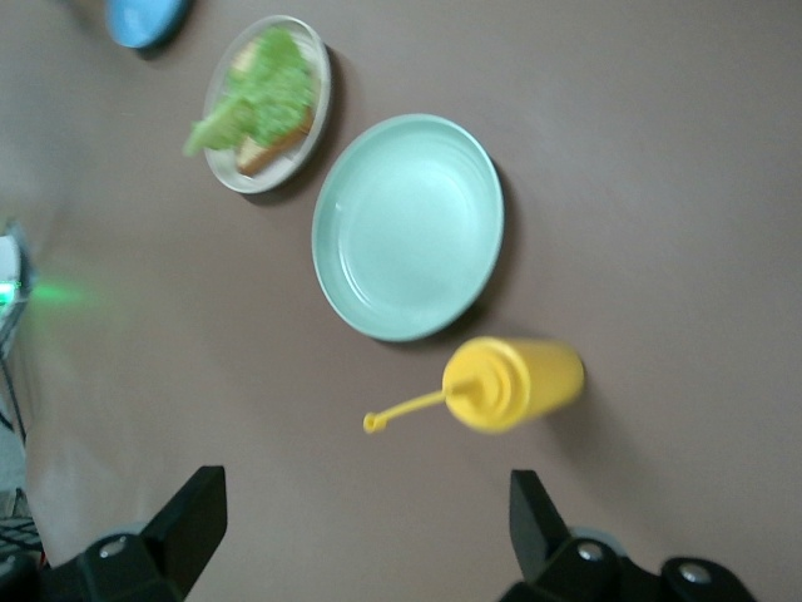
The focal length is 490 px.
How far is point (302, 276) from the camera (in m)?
0.522
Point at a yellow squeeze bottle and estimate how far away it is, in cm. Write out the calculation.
Location: (503, 383)
Opposite edges: (473, 428), (474, 339)
Span in the image = sqrt((474 - 473)**2 + (428 - 339)**2) = 89 px
Physical span ~ 4.6 cm
Depth = focal length * physical span / span in the image = 490 * 4.6 / 89 = 25.3 cm
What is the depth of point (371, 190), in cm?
47.1
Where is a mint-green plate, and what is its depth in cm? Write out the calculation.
Location: (407, 226)
Opposite edges: (407, 116), (407, 340)
Span in the image = 340 - 116 = 224 px
Physical span ~ 19.8 cm
Depth = focal length * physical span / span in the image = 490 * 19.8 / 224 = 43.3 cm
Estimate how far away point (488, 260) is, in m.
0.379
